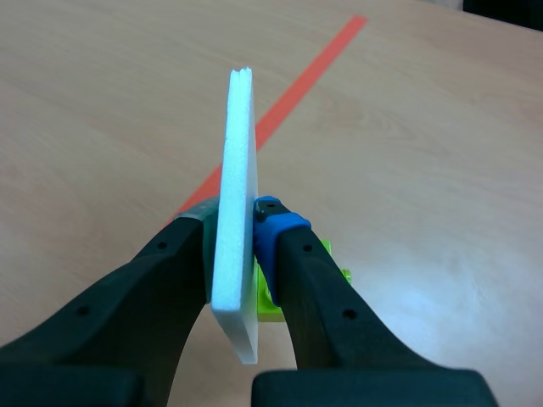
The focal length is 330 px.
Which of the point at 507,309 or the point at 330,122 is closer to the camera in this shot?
the point at 507,309

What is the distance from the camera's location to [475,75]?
39.0 centimetres

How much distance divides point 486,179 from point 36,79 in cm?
47.1

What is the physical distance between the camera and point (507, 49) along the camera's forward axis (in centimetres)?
42.3

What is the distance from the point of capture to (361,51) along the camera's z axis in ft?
1.33

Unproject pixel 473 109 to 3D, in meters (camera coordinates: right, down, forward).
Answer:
(0.213, -0.099, 0.354)

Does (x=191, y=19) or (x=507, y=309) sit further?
(x=191, y=19)

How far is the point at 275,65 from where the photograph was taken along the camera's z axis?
383mm

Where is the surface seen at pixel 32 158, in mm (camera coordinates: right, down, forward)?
(-219, -39, 293)

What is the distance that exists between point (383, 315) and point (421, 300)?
3.1cm

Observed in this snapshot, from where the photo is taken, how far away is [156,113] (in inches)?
13.02

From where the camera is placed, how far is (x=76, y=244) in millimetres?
248

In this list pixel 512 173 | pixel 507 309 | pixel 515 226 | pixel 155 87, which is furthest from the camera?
pixel 155 87

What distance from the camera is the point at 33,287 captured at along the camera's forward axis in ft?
0.75

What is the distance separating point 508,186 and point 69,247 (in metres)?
0.37

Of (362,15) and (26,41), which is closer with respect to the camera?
(26,41)

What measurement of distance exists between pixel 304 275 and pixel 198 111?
294 mm

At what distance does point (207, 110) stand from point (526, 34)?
44.5 centimetres

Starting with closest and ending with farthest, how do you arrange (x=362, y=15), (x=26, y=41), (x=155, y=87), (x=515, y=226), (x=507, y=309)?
(x=507, y=309)
(x=515, y=226)
(x=155, y=87)
(x=26, y=41)
(x=362, y=15)

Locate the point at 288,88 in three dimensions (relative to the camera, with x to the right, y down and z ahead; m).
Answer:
(0.012, -0.123, 0.361)

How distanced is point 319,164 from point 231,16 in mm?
273

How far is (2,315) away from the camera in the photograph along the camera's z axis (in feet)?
0.71

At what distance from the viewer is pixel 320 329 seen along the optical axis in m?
0.06
